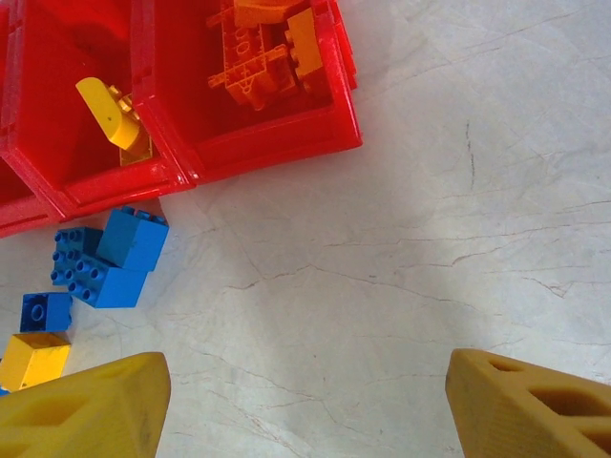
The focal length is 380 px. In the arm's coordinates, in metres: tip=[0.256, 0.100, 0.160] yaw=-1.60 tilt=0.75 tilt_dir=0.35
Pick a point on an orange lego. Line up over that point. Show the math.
Orange lego: pixel (258, 75)
Where the gripper would land: (385, 338)
Offset right in the picture ≈ -0.066 m
Offset up in the picture ≈ 0.169 m
Picture right, in the arm's axes = (cos(yaw), sin(yaw)) = (cos(-1.60), sin(-1.60)) = (-0.029, -1.000)
Picture up, in the arm's axes = (-sin(yaw), cos(yaw)) = (1.000, -0.029)
Move = offset right × picture right + offset up × picture up = -0.066 × (-0.029, -1.000) + 0.169 × (1.000, -0.029) = (0.171, 0.061) m
New position = tip + move = (0.256, 0.100) + (0.171, 0.061) = (0.427, 0.161) m
Length of the move = √(0.171² + 0.061²) = 0.182 m
Lined up already (within 0.02 m)? 0.182 ≥ 0.02, so no
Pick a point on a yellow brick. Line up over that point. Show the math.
Yellow brick: pixel (34, 358)
Where the gripper would land: (385, 338)
Offset right in the picture ≈ -0.268 m
Offset up in the picture ≈ -0.016 m
Picture right, in the arm's axes = (cos(yaw), sin(yaw)) = (cos(-1.60), sin(-1.60)) = (-0.029, -1.000)
Picture up, in the arm's axes = (-sin(yaw), cos(yaw)) = (1.000, -0.029)
Move = offset right × picture right + offset up × picture up = -0.268 × (-0.029, -1.000) + (-0.016) × (1.000, -0.029) = (-0.008, 0.268) m
New position = tip + move = (0.256, 0.100) + (-0.008, 0.268) = (0.248, 0.368) m
Length of the move = √((-0.008)² + 0.268²) = 0.268 m
Lined up already (within 0.02 m)? 0.268 ≥ 0.02, so no
